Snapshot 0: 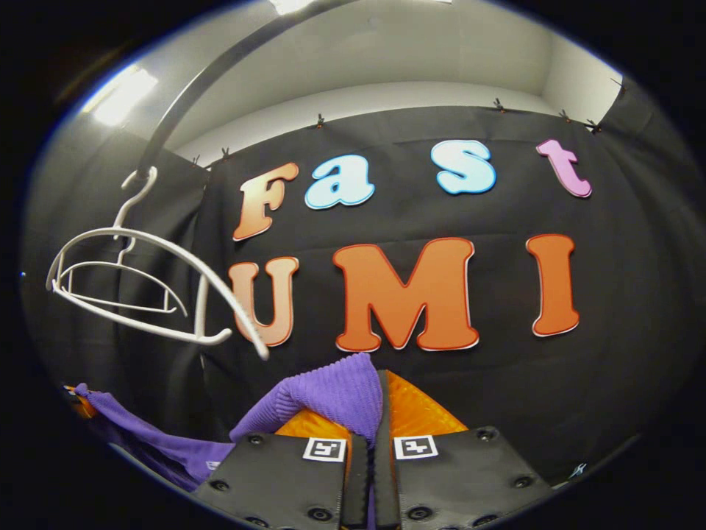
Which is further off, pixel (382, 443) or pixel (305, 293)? Pixel (305, 293)
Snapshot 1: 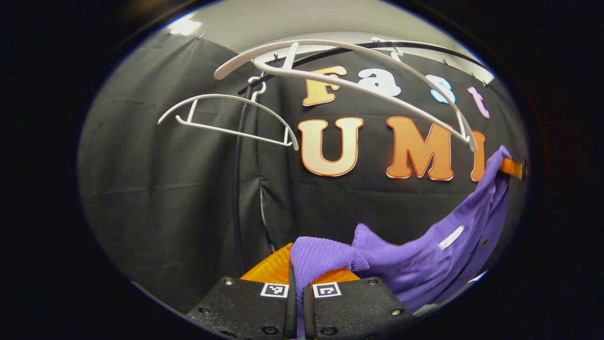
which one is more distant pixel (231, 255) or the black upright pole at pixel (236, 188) Pixel (231, 255)
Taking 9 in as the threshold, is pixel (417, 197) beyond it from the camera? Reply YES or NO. YES
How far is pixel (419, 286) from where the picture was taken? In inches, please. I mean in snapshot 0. 22.3 in
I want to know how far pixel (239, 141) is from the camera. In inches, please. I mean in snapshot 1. 12.1 in
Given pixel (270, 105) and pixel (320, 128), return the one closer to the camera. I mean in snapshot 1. Pixel (320, 128)
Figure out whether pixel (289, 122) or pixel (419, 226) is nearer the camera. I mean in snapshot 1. Pixel (419, 226)
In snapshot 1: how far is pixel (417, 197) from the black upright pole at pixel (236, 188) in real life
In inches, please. 26.4 in
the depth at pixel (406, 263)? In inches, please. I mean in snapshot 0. 23.4 in
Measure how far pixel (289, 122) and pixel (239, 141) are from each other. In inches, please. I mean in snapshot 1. 19.5 in
